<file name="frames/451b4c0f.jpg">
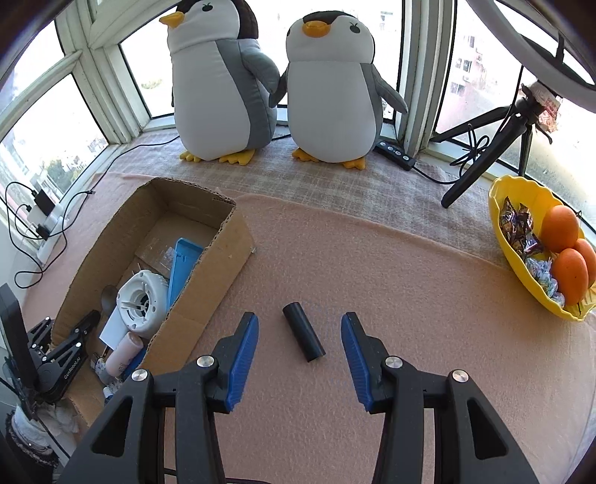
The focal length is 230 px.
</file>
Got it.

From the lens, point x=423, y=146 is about 288 millimeters away.
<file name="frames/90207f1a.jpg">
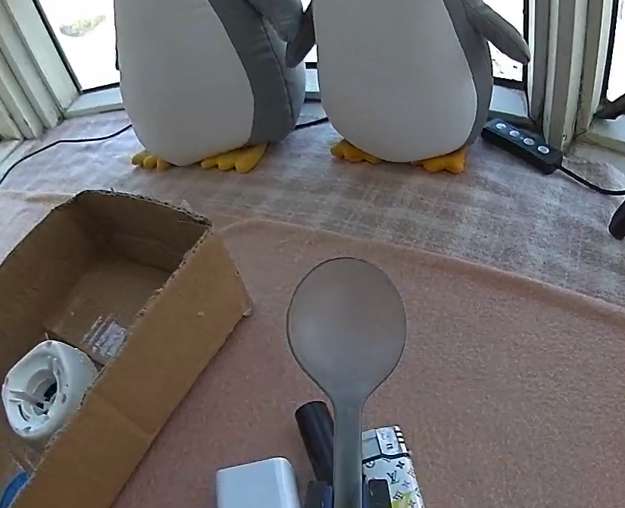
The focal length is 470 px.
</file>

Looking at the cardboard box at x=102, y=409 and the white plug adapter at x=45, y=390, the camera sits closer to the cardboard box.
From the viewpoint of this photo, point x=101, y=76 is 627 millimeters away.
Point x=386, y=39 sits 282 millimeters from the camera.
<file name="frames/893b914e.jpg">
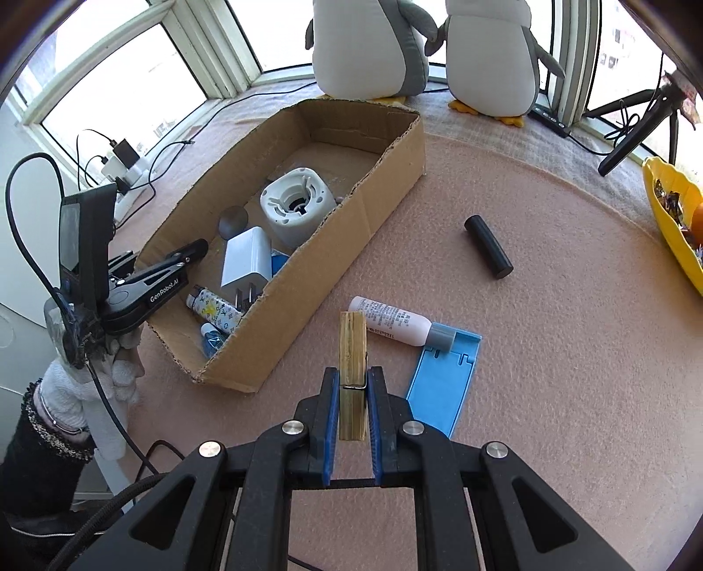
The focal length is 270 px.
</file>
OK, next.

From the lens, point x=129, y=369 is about 171 millimeters away.
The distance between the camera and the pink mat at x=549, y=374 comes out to 147 millimeters.
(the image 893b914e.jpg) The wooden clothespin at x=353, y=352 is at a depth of 118 millimeters.
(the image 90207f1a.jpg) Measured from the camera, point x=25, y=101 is 623 millimeters away.
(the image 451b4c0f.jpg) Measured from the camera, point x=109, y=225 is 208 millimeters away.
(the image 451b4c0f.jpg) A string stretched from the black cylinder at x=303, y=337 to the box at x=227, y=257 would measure 93 millimeters.
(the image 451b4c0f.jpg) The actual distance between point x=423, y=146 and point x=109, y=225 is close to 452 millimeters.
